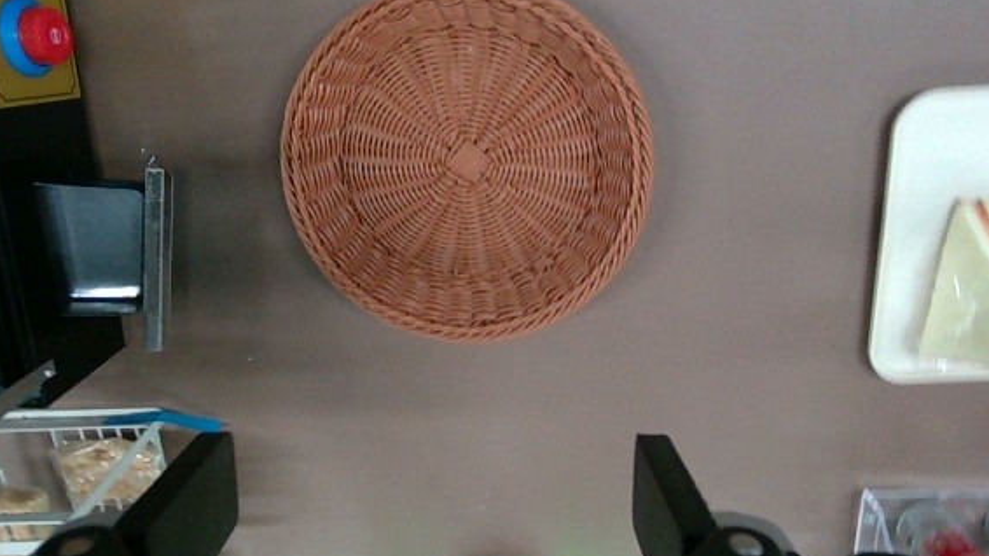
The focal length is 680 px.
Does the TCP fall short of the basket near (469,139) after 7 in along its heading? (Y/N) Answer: Y
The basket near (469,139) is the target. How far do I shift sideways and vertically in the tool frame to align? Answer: left 0.1 in, then up 2.3 in
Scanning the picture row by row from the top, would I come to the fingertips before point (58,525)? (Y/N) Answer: Y
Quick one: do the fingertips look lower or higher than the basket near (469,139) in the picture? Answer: lower
